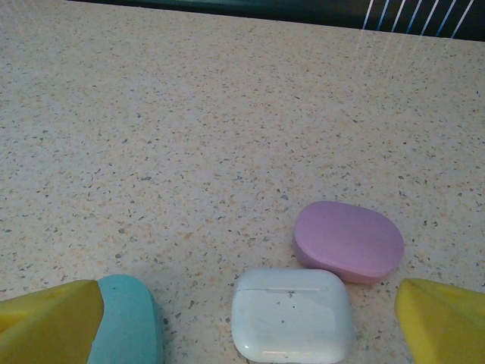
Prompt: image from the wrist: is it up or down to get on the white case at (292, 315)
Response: down

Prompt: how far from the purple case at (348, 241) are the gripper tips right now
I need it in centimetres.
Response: 8.7 cm

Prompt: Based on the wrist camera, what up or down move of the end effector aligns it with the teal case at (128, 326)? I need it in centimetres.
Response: down 4.6 cm

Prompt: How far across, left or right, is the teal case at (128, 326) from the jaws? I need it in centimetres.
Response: left 5.4 cm

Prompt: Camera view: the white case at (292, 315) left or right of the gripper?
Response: right

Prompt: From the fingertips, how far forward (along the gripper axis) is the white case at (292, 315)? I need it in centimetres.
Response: 3.0 cm

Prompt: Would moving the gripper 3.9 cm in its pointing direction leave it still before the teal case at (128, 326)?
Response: no

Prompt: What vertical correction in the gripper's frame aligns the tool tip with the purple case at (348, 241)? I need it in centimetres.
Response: down 2.6 cm

